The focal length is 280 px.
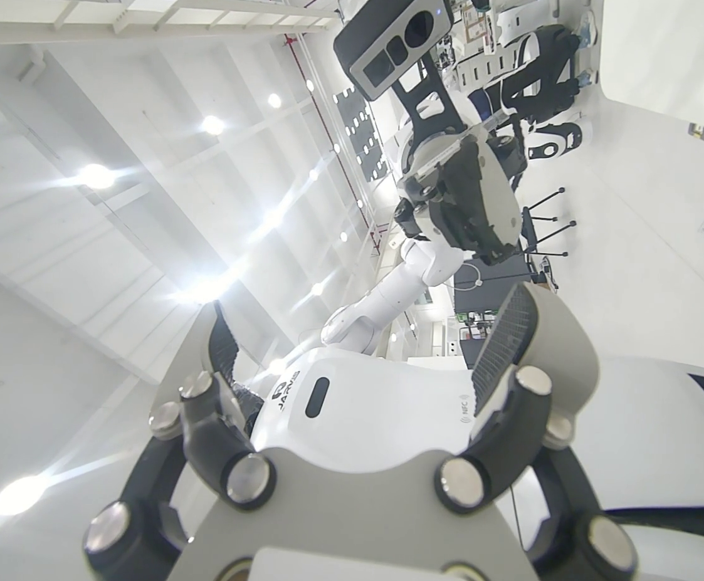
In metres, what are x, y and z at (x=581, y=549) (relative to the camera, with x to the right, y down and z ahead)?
(0.046, 0.052, 0.056)

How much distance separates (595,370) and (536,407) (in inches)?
1.08

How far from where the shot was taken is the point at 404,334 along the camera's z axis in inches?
276.39

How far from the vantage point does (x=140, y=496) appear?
0.07m

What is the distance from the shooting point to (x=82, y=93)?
3.77 metres

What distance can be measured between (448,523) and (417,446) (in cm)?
34.6

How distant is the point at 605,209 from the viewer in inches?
84.50

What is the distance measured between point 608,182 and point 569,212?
3.197ft

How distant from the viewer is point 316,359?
505mm

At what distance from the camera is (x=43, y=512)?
366.0 cm

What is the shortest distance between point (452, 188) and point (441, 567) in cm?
14.5

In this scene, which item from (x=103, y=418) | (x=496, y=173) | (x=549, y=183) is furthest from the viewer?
(x=103, y=418)

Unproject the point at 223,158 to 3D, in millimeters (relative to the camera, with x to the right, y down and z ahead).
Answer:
(-2365, -2438, 5109)

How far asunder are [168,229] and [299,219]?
2.52 meters

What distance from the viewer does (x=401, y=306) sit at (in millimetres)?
577

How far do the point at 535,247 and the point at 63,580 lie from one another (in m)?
7.16

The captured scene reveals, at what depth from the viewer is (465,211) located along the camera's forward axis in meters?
0.15

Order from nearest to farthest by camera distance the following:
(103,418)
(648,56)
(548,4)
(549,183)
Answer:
(648,56), (548,4), (549,183), (103,418)

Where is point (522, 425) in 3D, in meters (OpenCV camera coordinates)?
(0.039, 0.031, 0.065)

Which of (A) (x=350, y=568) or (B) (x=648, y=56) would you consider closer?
(A) (x=350, y=568)

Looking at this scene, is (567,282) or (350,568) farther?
(567,282)

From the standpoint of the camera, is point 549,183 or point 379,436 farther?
point 549,183

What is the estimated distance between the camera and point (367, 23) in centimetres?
16.2
